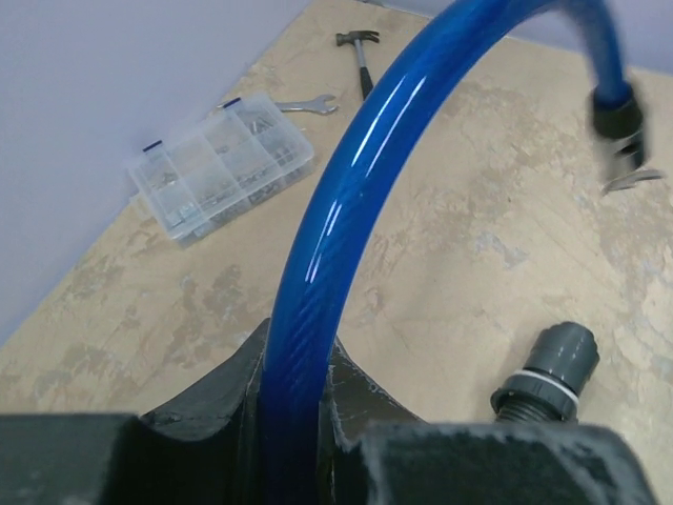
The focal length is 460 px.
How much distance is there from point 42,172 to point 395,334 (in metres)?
0.410

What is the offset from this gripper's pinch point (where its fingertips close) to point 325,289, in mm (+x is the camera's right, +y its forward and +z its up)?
(10, -65, 18)

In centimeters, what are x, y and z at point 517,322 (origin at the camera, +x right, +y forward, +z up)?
(18.4, 46.5, -7.1)

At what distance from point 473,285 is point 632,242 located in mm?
181

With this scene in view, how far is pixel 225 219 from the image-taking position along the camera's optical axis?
54.3 cm

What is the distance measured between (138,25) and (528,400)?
551mm

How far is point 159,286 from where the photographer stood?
20.35 inches

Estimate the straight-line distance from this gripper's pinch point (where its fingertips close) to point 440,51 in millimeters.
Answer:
94

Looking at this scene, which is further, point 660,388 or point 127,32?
point 127,32

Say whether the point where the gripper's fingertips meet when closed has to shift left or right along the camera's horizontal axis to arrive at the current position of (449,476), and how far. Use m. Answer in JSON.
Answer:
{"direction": "right", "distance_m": 0.020}

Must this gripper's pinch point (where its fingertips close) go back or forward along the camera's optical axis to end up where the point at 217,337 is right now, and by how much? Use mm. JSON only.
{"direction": "forward", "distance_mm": 334}

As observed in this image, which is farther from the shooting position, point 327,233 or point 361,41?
point 361,41

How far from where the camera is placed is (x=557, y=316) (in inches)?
18.30

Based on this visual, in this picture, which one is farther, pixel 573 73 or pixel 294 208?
pixel 573 73

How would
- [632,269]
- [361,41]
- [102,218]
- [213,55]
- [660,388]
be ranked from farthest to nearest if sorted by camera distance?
[361,41], [213,55], [102,218], [632,269], [660,388]

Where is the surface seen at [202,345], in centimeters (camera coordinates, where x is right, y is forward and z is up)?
(-14.3, 47.7, -9.9)

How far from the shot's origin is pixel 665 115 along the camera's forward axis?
22.92 inches

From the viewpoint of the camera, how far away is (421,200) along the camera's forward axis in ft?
1.795

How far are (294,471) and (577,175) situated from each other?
22.14 inches

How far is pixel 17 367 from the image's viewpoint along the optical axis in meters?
0.481

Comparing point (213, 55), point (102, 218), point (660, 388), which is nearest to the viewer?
point (660, 388)

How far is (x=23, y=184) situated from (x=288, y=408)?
1.629 ft

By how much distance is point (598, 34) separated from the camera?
0.156 meters

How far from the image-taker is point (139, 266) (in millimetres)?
532

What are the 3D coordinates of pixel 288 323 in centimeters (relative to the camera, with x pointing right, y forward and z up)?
(-0.9, 8.4, -1.3)

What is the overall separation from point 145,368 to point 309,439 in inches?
17.22

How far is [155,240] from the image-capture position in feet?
1.800
